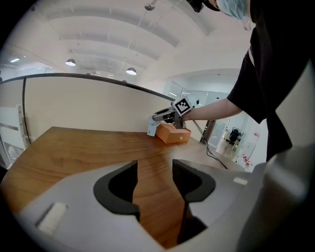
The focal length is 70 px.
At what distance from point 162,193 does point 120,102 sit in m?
0.416

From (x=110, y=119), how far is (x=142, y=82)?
5142 millimetres

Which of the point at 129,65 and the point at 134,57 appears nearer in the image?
the point at 134,57

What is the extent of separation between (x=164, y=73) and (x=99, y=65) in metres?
3.862

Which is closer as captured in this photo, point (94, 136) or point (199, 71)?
point (94, 136)

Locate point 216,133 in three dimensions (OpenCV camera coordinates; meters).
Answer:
(2.529, 0.347, 2.637)

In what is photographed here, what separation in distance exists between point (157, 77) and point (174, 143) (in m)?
3.839

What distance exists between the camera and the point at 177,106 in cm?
31.1

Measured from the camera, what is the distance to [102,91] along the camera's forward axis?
11.72 inches

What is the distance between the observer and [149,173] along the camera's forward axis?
0.200 metres

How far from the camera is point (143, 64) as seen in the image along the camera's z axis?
3564 millimetres

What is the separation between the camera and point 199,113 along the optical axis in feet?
0.971

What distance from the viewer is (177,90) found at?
12.567 ft

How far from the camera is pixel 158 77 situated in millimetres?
3286

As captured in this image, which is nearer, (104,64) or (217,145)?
(217,145)

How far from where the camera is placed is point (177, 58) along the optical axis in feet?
7.306

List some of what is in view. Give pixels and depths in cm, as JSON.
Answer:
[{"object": "fan", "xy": [151, 129], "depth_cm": 44.5}]

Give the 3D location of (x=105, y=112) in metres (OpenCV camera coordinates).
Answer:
(-0.263, -0.067, 0.339)
